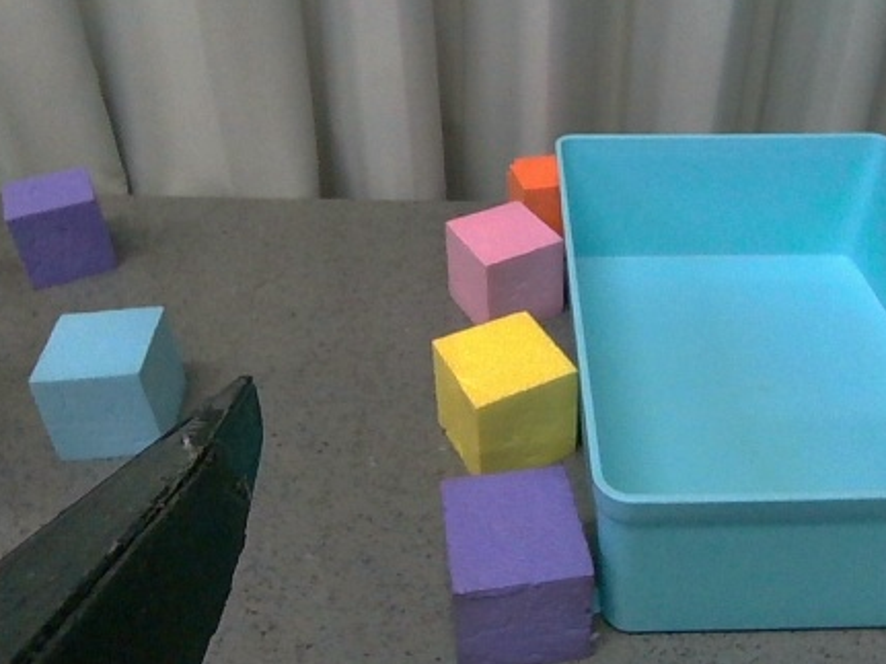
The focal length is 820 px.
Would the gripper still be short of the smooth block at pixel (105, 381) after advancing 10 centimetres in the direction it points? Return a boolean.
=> true
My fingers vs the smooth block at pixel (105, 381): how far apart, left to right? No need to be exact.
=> left 22 centimetres
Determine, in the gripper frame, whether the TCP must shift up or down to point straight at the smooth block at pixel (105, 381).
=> down
